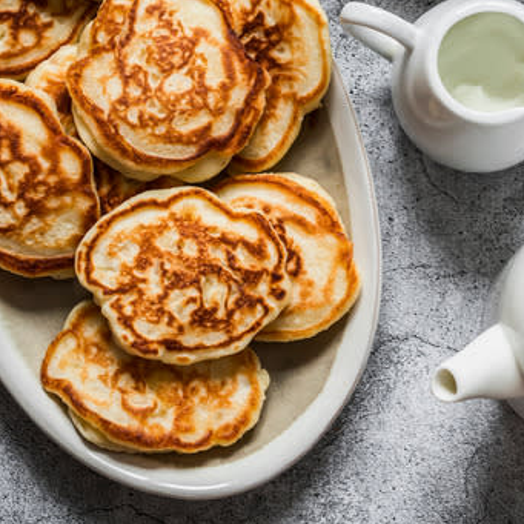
The distance from the camera to the pancake at x=149, y=392 comes out to 66 cm.
As the crow flies, point x=406, y=205 to the pancake at x=149, y=392 is 16 cm.
In this image, the depth of point x=242, y=0 is roughly 65 cm.
In this image, the depth of point x=33, y=308 is roughly 66 cm.
From where the picture was taken, point x=406, y=205 is about 71 cm away.
In camera coordinates, point x=242, y=452 has a depth of 67 cm.
The 3D distance between point x=242, y=0 and point x=33, y=308 comes to 18 cm.
